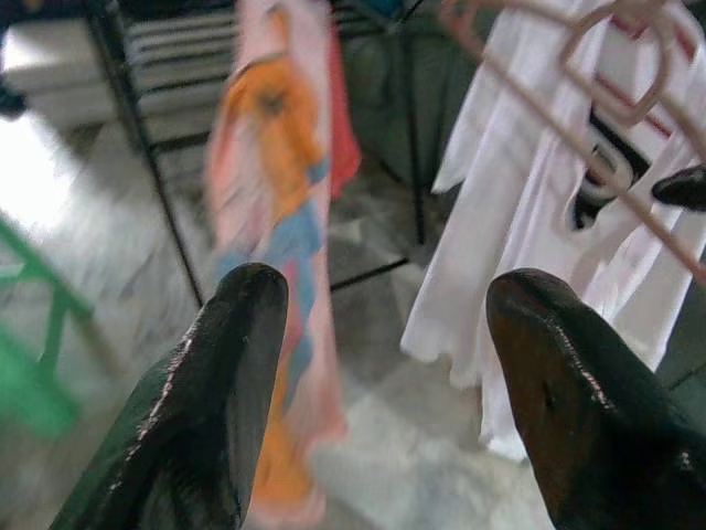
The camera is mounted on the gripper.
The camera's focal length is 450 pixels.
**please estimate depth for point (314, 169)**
Approximately 37.8 centimetres

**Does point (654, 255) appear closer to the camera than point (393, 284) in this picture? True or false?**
True

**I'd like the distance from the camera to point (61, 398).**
Approximately 82.1 centimetres

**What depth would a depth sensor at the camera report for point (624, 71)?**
Approximately 46.7 centimetres

